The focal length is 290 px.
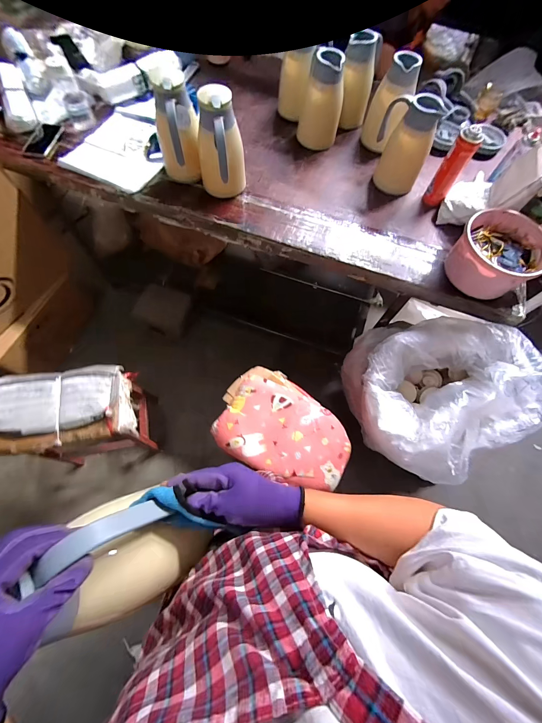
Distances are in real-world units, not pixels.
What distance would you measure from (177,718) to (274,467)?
2.148 ft

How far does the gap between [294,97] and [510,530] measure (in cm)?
207.2

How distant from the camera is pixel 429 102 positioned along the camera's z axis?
85.4 centimetres

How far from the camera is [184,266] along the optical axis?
5.377 ft

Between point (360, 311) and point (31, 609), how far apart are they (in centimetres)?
157.4

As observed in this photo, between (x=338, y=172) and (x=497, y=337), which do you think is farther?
(x=338, y=172)

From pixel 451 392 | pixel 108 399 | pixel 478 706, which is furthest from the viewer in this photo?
pixel 108 399

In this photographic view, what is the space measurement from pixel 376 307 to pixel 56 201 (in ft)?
5.061

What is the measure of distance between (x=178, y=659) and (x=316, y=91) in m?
1.377

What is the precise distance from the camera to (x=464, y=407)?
0.788 m

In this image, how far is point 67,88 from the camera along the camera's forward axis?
3.327 ft

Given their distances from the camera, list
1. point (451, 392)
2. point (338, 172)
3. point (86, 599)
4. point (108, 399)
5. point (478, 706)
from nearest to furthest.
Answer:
point (478, 706) < point (86, 599) < point (451, 392) < point (108, 399) < point (338, 172)

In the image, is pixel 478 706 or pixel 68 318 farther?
pixel 68 318

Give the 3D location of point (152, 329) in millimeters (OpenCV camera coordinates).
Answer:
(-582, -156, 1428)

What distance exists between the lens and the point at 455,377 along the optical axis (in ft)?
3.212

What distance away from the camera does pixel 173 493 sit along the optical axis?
13.63 inches

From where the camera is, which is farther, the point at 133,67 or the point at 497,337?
the point at 133,67

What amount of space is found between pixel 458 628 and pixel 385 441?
0.704m

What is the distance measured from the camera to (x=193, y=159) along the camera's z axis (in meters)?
0.906

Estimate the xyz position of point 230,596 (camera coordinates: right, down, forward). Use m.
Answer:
(-0.035, 0.204, 0.251)

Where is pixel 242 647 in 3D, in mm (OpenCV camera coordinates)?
(-20, 204, 208)

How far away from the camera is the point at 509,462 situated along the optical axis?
1.352 meters

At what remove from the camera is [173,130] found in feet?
2.651
